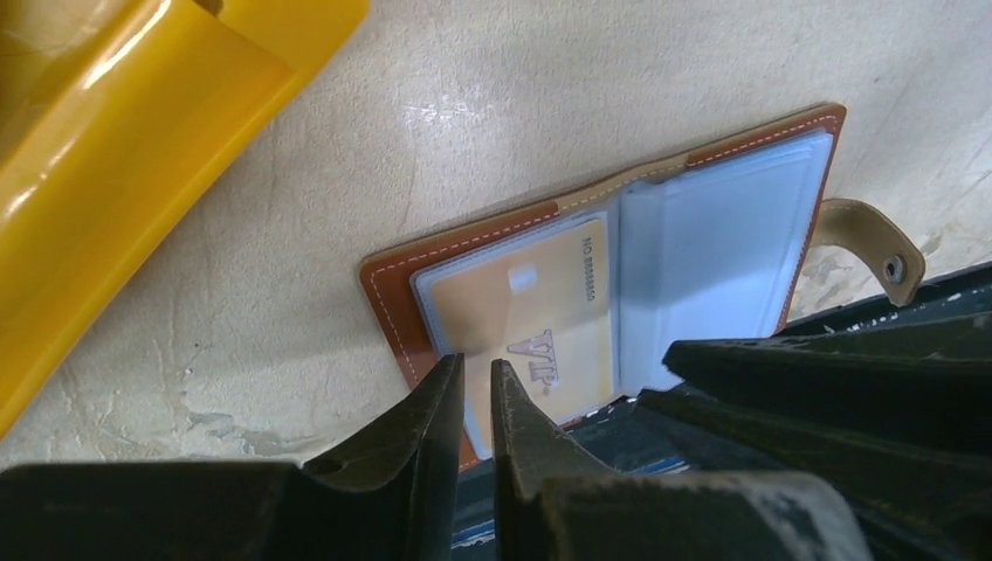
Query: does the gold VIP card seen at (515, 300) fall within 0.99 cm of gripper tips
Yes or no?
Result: no
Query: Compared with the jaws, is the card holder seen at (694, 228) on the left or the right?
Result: right
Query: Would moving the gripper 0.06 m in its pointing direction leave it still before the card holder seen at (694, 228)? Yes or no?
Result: no
